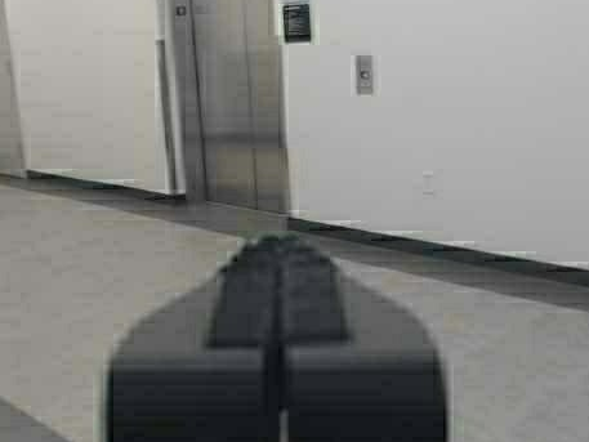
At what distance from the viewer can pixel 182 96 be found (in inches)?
204.94

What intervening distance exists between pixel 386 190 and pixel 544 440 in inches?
81.45

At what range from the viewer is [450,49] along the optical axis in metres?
3.67

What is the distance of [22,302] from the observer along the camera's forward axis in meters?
3.81

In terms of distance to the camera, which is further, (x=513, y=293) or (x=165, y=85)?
(x=165, y=85)

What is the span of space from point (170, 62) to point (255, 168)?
862 mm

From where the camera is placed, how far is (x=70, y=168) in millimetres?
6190

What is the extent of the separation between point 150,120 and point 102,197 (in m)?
0.81

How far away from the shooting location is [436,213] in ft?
12.85

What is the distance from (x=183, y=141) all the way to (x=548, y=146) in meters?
2.54

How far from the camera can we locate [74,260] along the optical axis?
4380mm

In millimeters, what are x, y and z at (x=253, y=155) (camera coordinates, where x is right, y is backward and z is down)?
(-245, -4973, -391)

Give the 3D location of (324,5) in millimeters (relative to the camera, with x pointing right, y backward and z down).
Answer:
(146, -4133, -1069)

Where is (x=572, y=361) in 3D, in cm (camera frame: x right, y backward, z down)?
(89.6, -267.6, 45.4)

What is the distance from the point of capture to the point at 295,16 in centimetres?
429.4

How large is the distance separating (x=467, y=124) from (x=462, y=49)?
0.33 m

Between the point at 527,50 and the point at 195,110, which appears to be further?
the point at 195,110

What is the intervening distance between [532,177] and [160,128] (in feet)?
8.55

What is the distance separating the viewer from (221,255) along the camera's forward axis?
13.885ft

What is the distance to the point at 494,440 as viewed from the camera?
7.247ft

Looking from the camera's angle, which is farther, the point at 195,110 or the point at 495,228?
the point at 195,110
